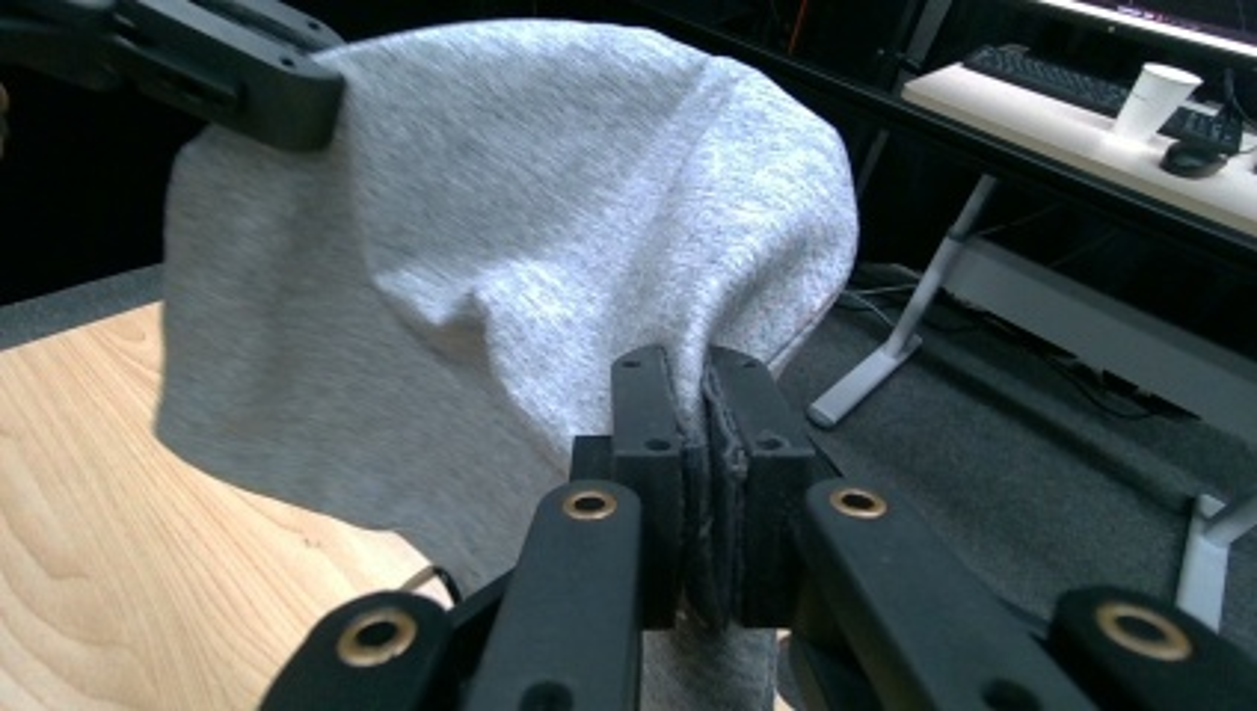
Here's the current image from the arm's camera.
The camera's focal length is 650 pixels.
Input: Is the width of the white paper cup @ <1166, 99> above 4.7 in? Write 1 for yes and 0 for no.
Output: 0
